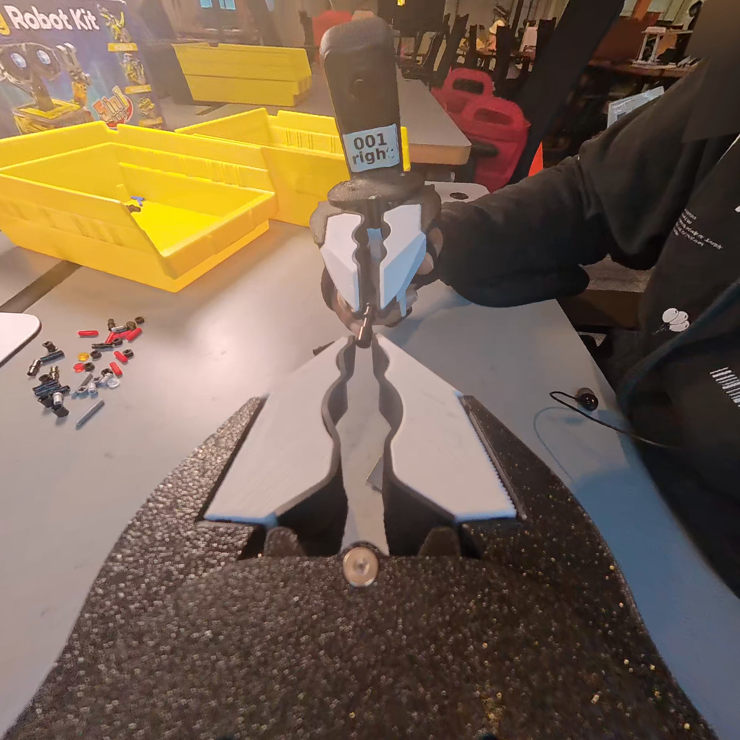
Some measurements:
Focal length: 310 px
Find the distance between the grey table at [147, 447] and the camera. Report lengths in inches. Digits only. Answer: 9.0
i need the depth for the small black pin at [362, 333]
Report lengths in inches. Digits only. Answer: 5.9
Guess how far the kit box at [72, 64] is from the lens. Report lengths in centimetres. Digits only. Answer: 42.9
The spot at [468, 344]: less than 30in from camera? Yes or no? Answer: Yes.
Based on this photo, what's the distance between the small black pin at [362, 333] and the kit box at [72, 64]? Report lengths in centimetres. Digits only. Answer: 63.8
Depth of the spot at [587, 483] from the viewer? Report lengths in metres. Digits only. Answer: 0.221
